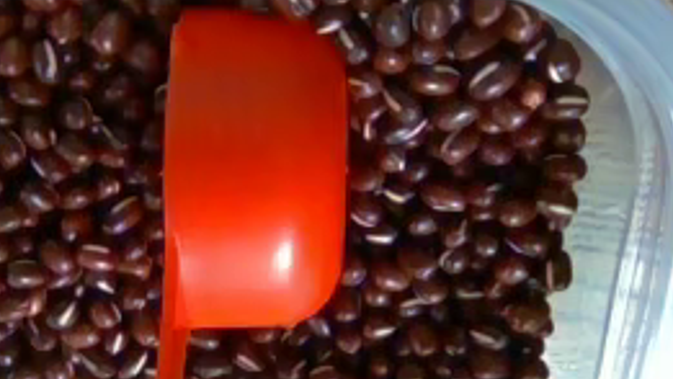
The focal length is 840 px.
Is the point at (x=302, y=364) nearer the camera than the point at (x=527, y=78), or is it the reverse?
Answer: the point at (x=527, y=78)
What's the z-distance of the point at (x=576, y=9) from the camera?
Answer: roughly 4.2 in
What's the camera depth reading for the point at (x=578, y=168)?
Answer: roughly 5.7 in
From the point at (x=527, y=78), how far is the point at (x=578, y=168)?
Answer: roughly 0.7 in
